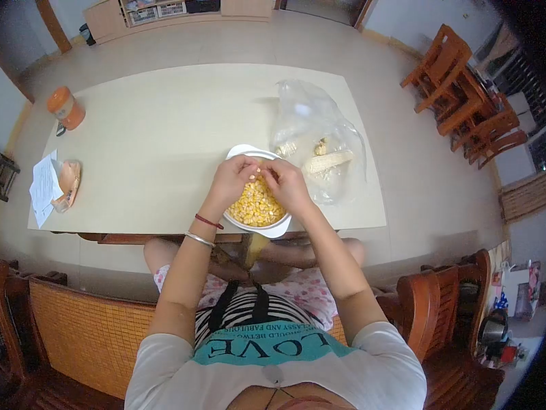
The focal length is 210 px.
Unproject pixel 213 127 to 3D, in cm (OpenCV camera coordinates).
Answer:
(-16.0, -21.8, 53.8)

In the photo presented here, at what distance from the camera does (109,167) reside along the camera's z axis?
0.463 meters

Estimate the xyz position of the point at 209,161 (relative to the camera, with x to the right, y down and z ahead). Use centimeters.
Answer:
(-16.9, -11.8, 54.0)

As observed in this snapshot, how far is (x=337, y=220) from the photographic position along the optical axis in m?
0.546

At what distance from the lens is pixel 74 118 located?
423mm

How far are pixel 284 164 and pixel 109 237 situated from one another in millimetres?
609

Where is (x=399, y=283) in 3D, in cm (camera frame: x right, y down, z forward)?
(41.7, 24.4, 55.0)

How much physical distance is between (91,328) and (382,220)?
3.543ft

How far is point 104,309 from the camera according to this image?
1.624 ft

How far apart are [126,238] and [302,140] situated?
618 mm

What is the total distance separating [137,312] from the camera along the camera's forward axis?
529mm

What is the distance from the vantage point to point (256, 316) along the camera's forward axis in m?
0.337

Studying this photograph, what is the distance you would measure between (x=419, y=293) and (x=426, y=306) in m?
0.057

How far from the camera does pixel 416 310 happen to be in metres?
0.452

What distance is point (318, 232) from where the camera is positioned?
1.214ft

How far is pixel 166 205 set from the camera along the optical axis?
20.14 inches

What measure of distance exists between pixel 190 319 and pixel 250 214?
0.791 feet
